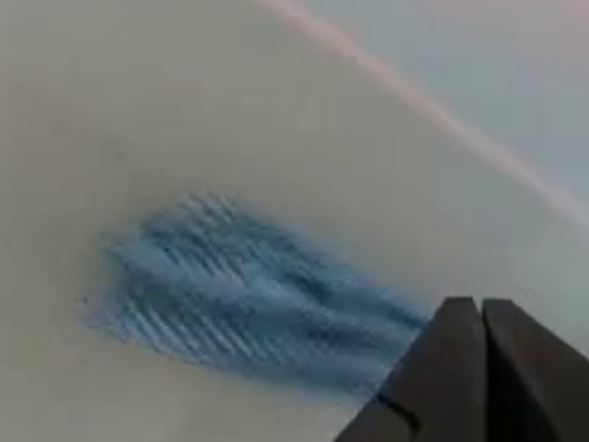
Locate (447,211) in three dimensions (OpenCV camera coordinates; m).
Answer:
(0.030, -0.002, 0.147)

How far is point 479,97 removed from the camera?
0.482 ft

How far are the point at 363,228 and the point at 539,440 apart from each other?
7.3 centimetres

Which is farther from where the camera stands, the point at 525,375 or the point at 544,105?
the point at 544,105

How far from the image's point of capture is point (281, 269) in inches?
5.37

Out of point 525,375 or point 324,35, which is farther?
point 324,35

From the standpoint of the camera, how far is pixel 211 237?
5.20 inches

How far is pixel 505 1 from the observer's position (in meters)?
0.15

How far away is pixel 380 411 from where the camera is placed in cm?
7.2

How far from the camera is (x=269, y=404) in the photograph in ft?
0.46

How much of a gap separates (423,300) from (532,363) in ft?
0.22

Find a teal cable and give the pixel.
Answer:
[230, 300]

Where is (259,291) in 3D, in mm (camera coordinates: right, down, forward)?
(-5, 12, 135)

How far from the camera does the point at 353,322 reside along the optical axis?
0.14 m

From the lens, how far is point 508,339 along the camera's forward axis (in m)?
0.09

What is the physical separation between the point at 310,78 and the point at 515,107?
0.04 m

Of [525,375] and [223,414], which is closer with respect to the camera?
[525,375]
